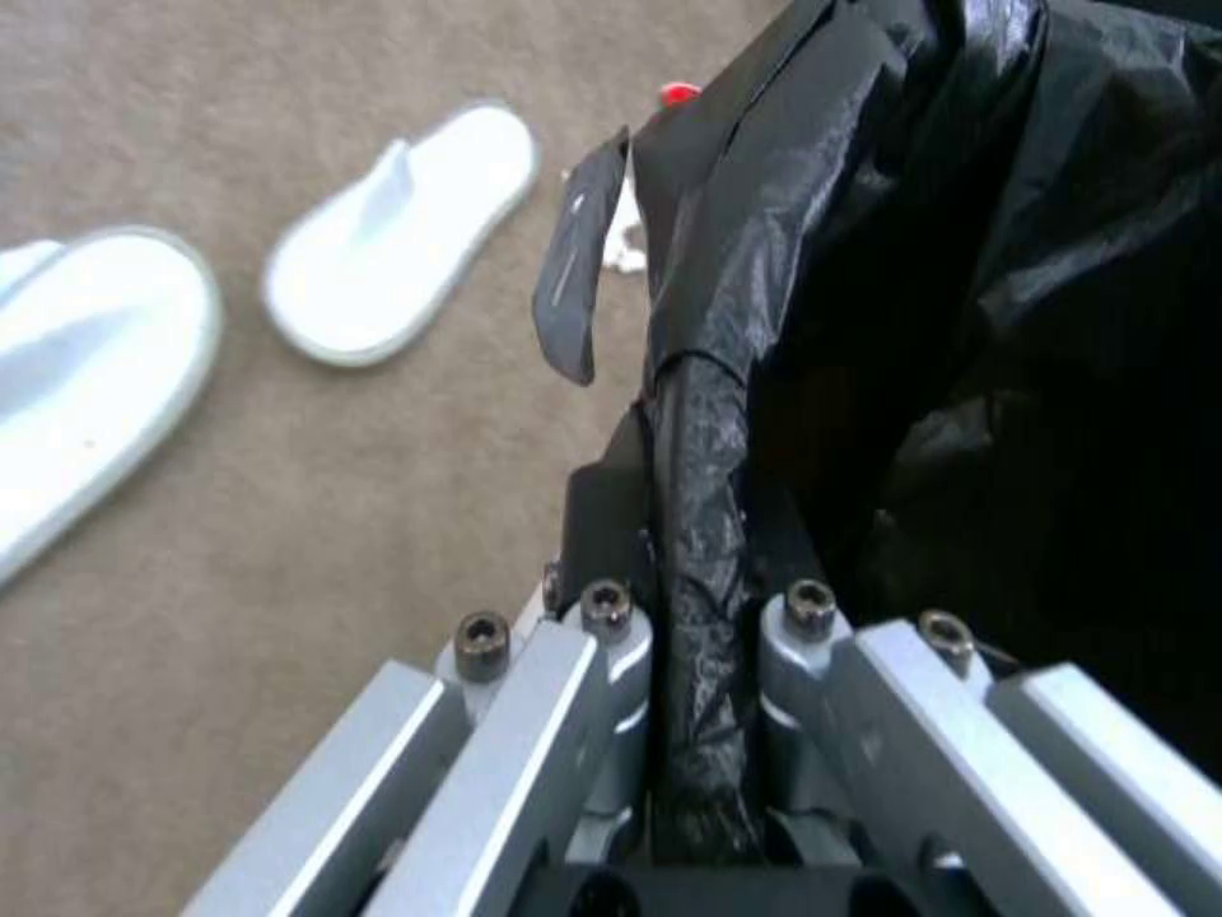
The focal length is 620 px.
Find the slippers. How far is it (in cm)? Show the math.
Position in the image: (395, 236)
Edges: (291, 344), (518, 117)
Span in the image = sqrt((518 - 291)^2 + (344 - 117)^2) = 321 px
Actual span: about 26.1 cm
Depth = focal length * actual span / span in the image = 620 * 26.1 / 321 = 50.4 cm
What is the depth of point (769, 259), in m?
0.111
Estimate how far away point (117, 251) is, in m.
0.370
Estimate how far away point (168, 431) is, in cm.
37.4
